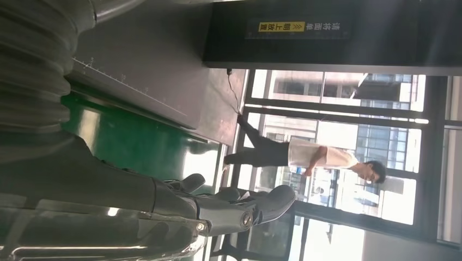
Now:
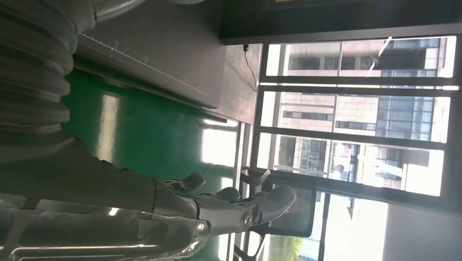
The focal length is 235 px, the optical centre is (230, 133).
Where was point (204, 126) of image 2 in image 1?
[183, 146]
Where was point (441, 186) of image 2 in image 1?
[413, 214]
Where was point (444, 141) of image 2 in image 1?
[417, 171]
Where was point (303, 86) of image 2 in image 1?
[287, 110]
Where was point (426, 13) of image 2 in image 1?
[394, 55]
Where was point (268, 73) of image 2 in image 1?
[253, 95]
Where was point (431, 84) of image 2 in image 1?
[405, 116]
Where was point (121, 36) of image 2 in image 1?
[98, 53]
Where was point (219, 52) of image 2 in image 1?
[202, 74]
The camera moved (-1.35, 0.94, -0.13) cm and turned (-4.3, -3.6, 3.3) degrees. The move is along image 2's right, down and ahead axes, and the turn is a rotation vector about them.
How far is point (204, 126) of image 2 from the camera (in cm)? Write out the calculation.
In image 1: (183, 146)
Lens distortion: small
Corrected for the turn = (183, 146) rotated by (4.3, 3.6, -3.3) degrees = (199, 131)
Parallax in x = 199 - 204 = -5 px, too small to triangulate
Depth ~ 55.4 cm
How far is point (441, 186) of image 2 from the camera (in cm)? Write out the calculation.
In image 1: (413, 214)
Lens distortion: small
Corrected for the turn = (413, 214) rotated by (4.3, 3.6, -3.3) degrees = (438, 187)
Parallax in x = 438 - 441 = -3 px, too small to triangulate
Depth ~ 124.1 cm
